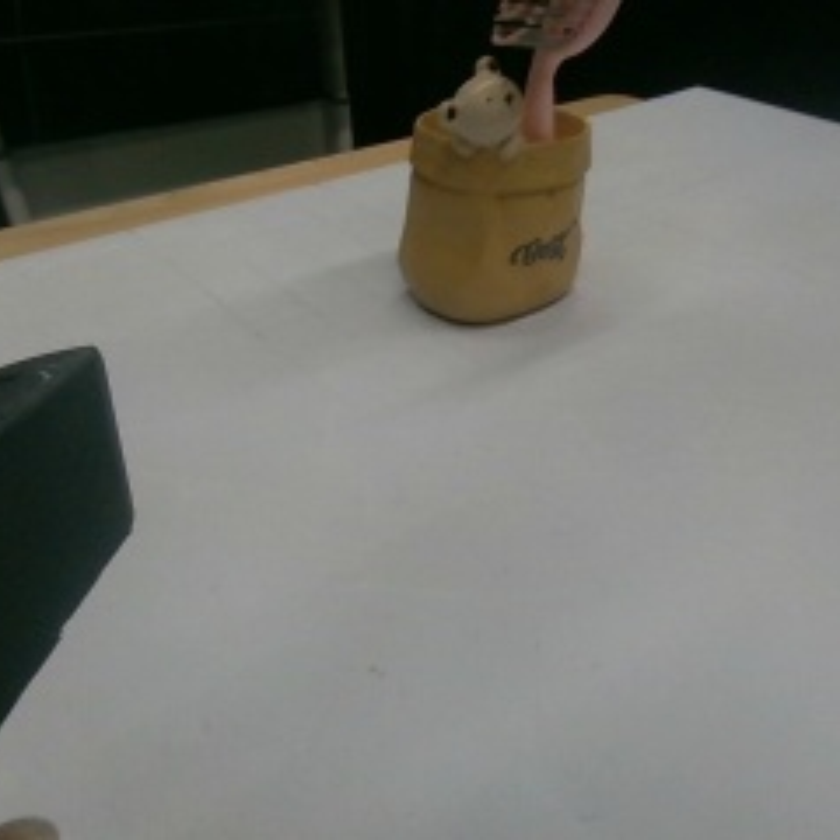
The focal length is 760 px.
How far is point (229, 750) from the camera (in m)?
0.18
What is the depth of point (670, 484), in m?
0.26
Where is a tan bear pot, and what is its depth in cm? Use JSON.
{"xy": [495, 236], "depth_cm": 31.4}
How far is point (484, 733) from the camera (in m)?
0.18
